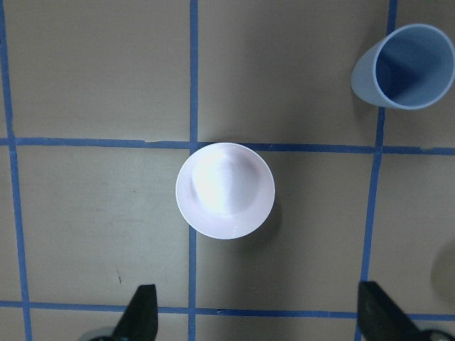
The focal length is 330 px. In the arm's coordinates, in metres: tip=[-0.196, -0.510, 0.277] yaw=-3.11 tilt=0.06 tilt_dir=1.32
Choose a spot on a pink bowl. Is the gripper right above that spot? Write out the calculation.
Pink bowl: at (225, 190)
Spot straight below the gripper: (242, 180)
Offset right in the image ≈ -0.022 m
Offset up in the image ≈ -0.013 m
Image right, in the arm's axes = (cos(yaw), sin(yaw)) = (cos(-3.11), sin(-3.11)) = (-1.000, -0.032)
Image up, in the arm's axes = (-sin(yaw), cos(yaw)) = (0.032, -1.000)
Move = offset right * image right + offset up * image up = -0.022 * (-1.000, -0.032) + (-0.013) * (0.032, -1.000) = (0.022, 0.014) m
Target = tip + move = (-0.196, -0.510) + (0.022, 0.014) = (-0.174, -0.496) m
Distance to move = sqrt(0.022^2 + 0.014^2) = 0.026 m
Lined up (within 0.02 m)? 0.026 >= 0.02, so no
